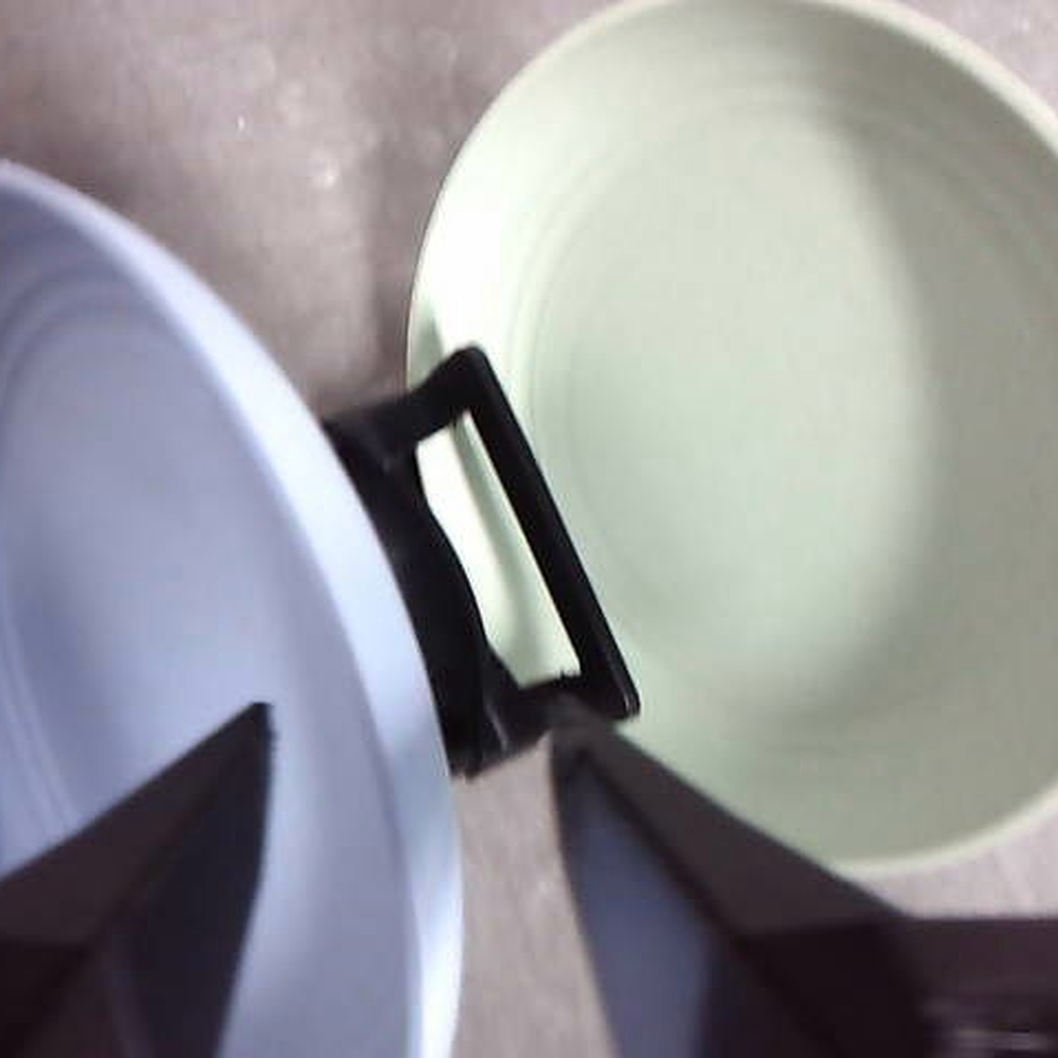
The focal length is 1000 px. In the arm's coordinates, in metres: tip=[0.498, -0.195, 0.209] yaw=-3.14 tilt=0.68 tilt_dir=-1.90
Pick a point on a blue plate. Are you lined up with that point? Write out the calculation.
Blue plate: pixel (111, 598)
Where the gripper would land if it went straight down: (405, 772)
Error right in the picture ≈ -0.042 m
Error up in the picture ≈ 0.040 m
Picture right, in the arm's axes = (cos(yaw), sin(yaw)) = (cos(-3.14), sin(-3.14)) = (-1.000, -0.002)
Picture up, in the arm's axes = (-sin(yaw), cos(yaw)) = (0.002, -1.000)
Move = error right × picture right + error up × picture up = -0.042 × (-1.000, -0.002) + 0.040 × (0.002, -1.000) = (0.042, -0.040) m
Goal = tip + move = (0.498, -0.195) + (0.042, -0.040) = (0.540, -0.235) m
Length of the move = √(0.042² + (-0.040)²) = 0.058 m
Lined up (within 0.02 m)? 0.058 ≥ 0.02, so no
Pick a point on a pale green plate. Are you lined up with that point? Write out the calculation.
Pale green plate: pixel (748, 422)
Where the gripper would land if it went straight down: (405, 772)
Error right in the picture ≈ 0.104 m
Error up in the picture ≈ 0.087 m
Picture right, in the arm's axes = (cos(yaw), sin(yaw)) = (cos(-3.14), sin(-3.14)) = (-1.000, -0.002)
Picture up, in the arm's axes = (-sin(yaw), cos(yaw)) = (0.002, -1.000)
Move = error right × picture right + error up × picture up = 0.104 × (-1.000, -0.002) + 0.087 × (0.002, -1.000) = (-0.104, -0.087) m
Goal = tip + move = (0.498, -0.195) + (-0.104, -0.087) = (0.394, -0.282) m
Length of the move = √((-0.104)² + (-0.087)²) = 0.136 m
Lined up (within 0.02 m)? 0.136 ≥ 0.02, so no
